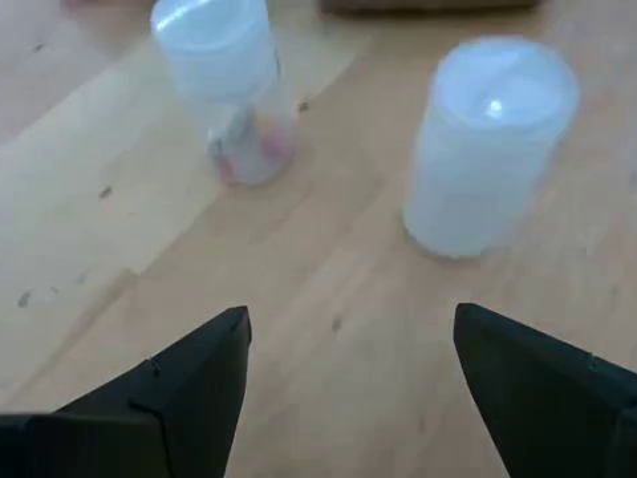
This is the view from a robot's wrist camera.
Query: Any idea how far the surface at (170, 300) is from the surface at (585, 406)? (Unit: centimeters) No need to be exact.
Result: Around 12 cm.
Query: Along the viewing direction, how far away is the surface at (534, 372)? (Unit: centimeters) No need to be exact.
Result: Around 7 cm.
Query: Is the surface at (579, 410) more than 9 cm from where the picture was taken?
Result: No.
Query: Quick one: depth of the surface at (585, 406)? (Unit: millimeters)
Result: Around 63 mm.
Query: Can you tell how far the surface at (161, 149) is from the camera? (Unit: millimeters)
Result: Around 173 mm.
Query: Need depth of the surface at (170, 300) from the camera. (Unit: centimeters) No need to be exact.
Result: Around 14 cm.
